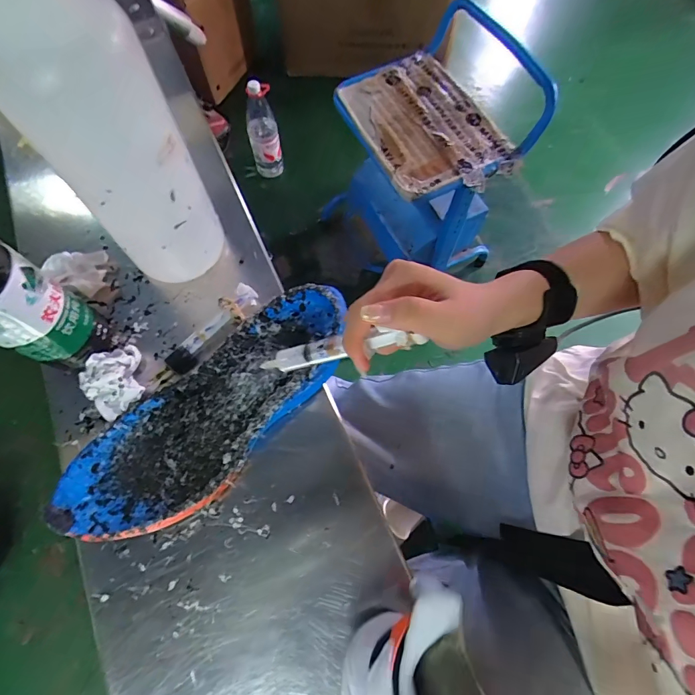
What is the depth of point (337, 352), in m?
0.281
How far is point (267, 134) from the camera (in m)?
1.340
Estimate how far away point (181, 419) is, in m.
0.317
